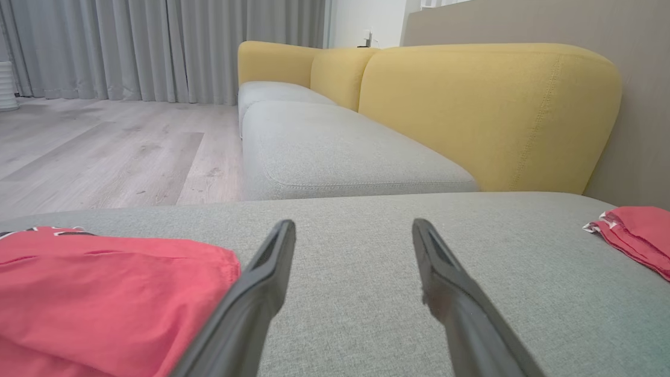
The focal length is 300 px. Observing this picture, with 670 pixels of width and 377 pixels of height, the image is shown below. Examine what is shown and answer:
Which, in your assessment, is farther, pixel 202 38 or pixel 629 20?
pixel 202 38

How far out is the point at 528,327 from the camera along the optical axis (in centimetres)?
22.6

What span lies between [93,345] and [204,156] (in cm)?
164.9

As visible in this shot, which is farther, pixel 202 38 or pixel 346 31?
pixel 202 38

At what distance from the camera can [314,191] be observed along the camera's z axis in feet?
1.932

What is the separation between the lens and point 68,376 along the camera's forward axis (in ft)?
0.464

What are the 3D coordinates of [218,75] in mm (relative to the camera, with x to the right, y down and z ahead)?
(-1226, -1193, 3243)

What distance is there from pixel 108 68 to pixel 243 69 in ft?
4.716

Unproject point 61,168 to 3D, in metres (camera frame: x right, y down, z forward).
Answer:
(-1.239, -0.092, 1.367)

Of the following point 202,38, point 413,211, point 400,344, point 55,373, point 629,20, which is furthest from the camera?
point 202,38

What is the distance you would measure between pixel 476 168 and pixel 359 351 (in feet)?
2.392

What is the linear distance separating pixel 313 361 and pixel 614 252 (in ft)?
1.388

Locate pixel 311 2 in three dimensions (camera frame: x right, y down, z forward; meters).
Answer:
(-0.242, -1.995, 3.253)

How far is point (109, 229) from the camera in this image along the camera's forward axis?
31.6 cm

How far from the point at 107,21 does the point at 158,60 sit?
0.486 metres

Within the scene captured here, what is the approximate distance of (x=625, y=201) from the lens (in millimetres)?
700

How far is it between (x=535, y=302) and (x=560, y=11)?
3.423 ft

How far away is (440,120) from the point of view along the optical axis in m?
0.957

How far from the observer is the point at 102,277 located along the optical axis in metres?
0.190

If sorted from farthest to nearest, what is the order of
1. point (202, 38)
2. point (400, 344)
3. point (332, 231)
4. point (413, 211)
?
point (202, 38) → point (413, 211) → point (332, 231) → point (400, 344)

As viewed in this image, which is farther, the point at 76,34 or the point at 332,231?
the point at 76,34

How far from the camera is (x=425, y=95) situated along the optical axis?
1044mm

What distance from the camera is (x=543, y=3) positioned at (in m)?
0.932
